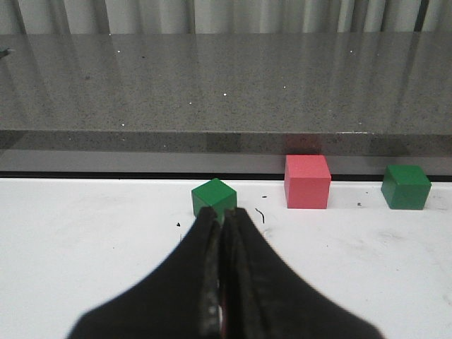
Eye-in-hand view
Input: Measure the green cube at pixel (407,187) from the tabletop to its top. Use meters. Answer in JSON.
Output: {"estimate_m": 0.049}
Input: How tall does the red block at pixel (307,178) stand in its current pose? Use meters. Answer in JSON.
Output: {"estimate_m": 0.061}
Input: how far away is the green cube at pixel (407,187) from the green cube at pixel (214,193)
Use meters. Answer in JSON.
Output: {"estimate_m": 0.278}
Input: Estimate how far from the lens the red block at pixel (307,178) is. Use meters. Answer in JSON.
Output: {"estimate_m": 0.499}
